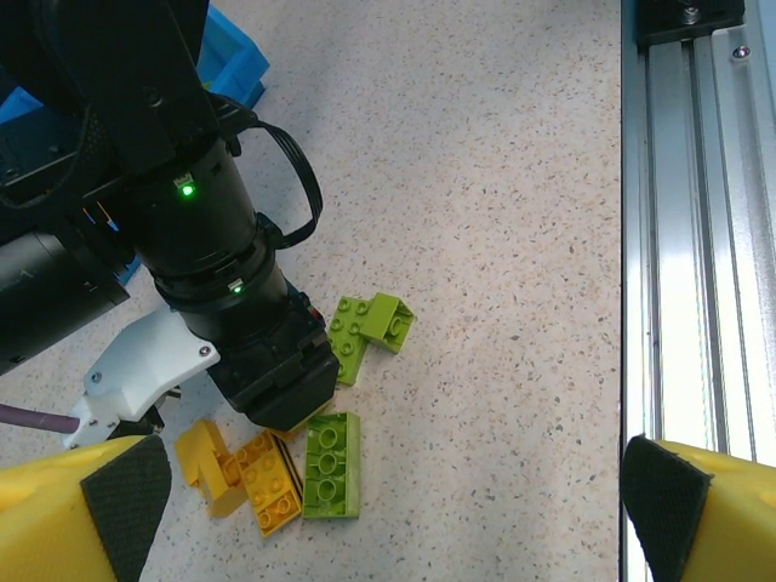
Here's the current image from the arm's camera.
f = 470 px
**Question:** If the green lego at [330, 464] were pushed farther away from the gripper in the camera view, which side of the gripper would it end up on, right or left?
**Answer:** left

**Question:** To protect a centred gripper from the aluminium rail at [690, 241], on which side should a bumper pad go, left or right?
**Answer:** right

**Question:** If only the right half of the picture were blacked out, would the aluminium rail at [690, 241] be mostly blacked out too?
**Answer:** yes

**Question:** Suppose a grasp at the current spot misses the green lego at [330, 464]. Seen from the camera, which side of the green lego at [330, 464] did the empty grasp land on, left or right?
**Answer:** right

